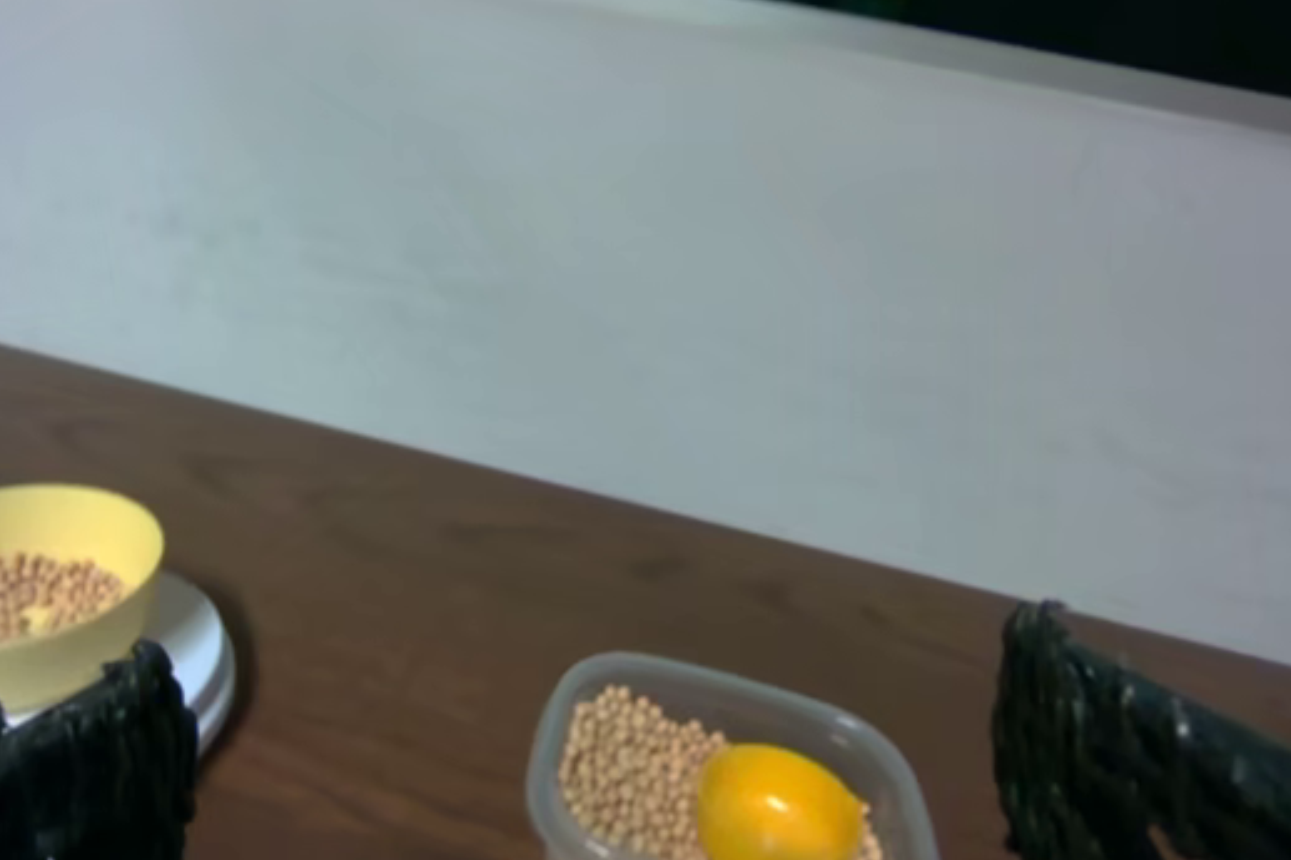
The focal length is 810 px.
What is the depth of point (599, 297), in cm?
60.7
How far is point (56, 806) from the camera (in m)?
0.074
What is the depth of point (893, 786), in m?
0.346
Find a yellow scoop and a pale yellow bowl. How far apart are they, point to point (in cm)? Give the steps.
Yellow scoop: at (781, 811), depth ≈ 31.7 cm
Pale yellow bowl: at (43, 519), depth ≈ 39.2 cm
Difference in the image plane ≈ 35.6 cm
Depth difference = 39.2 − 31.7 = 7.5 cm
Distance = √(difference in the image plane² + depth difference²) = √(35.6² + 7.5²) = 36.4 cm
